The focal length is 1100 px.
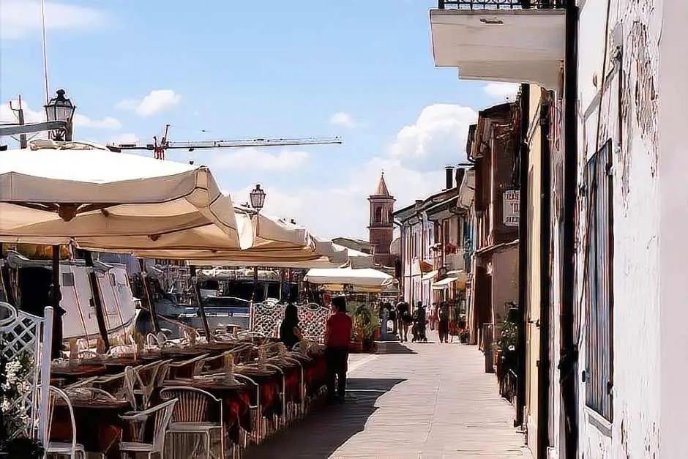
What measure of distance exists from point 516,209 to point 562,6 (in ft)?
21.6

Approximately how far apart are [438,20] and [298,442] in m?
6.48

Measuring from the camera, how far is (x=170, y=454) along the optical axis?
999cm

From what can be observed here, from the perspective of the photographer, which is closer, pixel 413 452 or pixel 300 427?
pixel 413 452

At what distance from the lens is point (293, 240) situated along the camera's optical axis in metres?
15.0

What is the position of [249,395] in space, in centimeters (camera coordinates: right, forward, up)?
(-102, 1194, -180)

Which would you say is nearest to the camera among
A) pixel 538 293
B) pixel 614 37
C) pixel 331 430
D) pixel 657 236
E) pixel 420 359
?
pixel 657 236

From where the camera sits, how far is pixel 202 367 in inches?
503

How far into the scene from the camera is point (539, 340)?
39.2 ft

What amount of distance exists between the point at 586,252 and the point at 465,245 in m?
46.4

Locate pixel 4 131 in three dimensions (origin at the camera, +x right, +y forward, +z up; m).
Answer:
(-2.14, 6.93, 0.62)

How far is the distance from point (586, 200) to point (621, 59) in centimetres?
173

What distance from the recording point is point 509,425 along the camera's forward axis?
1535 centimetres

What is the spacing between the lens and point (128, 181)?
851 cm

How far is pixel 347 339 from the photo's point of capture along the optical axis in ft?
59.5

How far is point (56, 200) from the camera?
8.38 m

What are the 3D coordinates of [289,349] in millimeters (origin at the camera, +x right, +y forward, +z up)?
(-875, 17641, -1926)

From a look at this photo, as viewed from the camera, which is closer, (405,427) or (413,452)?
(413,452)

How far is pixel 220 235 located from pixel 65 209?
3.14 metres

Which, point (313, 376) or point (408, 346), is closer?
point (313, 376)

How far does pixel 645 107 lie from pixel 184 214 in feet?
25.6

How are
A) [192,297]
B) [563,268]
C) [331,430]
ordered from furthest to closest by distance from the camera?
[192,297] > [331,430] > [563,268]

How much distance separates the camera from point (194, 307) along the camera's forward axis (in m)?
52.7
